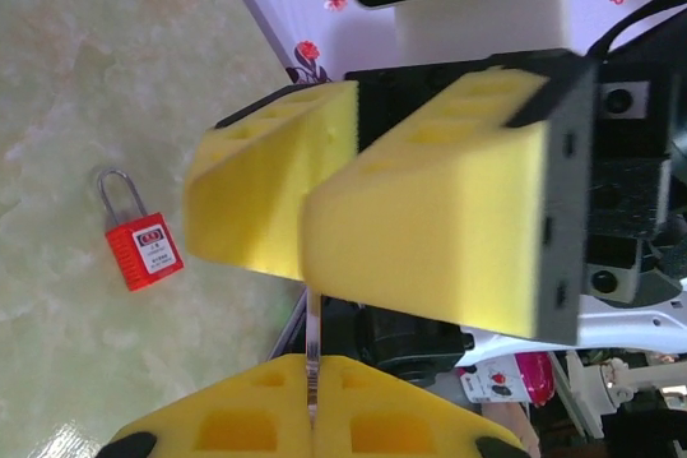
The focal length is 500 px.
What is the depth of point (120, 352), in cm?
32.3
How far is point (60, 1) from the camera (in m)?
0.387
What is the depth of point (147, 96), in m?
0.428
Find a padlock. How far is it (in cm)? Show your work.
Location: (142, 244)
Edges: (105, 236), (159, 213)
Size in pixels = √((159 - 105)² + (236 - 213)²) = 59 px
Actual size ≈ 4.0 cm
Distance = focal length · actual size / size in pixels = 500 · 4.0 / 59 = 33.9 cm
